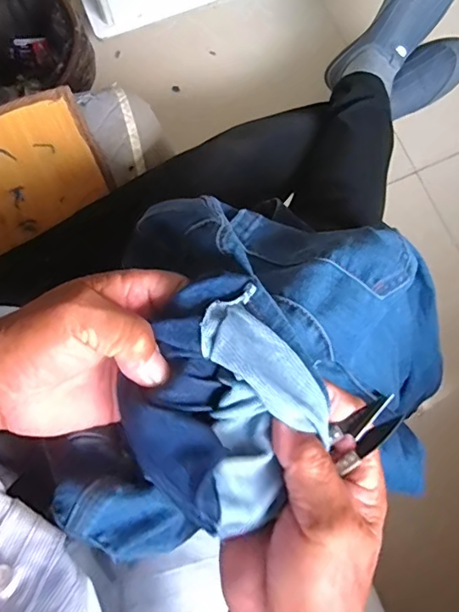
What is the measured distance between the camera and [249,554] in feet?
1.035

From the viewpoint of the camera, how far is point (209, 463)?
0.282 m

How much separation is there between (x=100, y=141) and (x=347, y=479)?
0.407 meters

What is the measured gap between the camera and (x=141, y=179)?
0.505m

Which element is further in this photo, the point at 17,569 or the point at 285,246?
the point at 285,246

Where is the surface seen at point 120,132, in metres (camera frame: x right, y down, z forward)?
(-0.125, -0.197, 0.531)

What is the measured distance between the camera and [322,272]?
0.359 m

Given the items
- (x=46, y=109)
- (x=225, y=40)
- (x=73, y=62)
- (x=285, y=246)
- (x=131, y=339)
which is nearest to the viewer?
(x=131, y=339)

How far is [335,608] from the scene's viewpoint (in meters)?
0.284

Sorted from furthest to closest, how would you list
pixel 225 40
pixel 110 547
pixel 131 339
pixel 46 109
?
pixel 225 40 → pixel 46 109 → pixel 110 547 → pixel 131 339

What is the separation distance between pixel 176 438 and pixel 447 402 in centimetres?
82.6

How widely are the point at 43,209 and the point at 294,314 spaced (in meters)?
0.345

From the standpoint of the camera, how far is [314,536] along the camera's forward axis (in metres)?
0.281

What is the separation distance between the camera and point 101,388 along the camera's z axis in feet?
1.065

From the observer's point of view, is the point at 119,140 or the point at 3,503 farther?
the point at 119,140

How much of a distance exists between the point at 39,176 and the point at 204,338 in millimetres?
339

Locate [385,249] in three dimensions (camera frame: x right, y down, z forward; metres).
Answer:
(0.121, -0.047, 0.391)

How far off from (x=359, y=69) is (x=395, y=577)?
0.878m

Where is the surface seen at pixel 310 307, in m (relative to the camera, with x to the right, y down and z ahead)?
(0.053, -0.003, 0.339)

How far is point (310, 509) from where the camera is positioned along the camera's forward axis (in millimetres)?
286

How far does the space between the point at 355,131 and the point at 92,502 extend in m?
0.535

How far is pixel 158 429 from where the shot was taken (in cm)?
28.4
